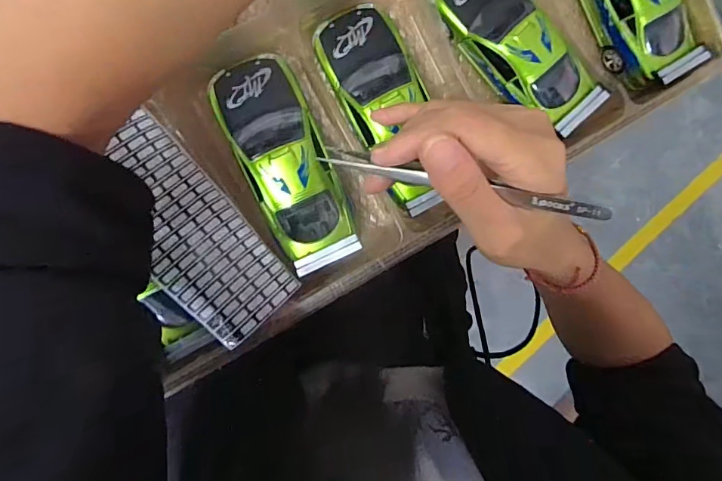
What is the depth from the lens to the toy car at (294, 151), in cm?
26.5
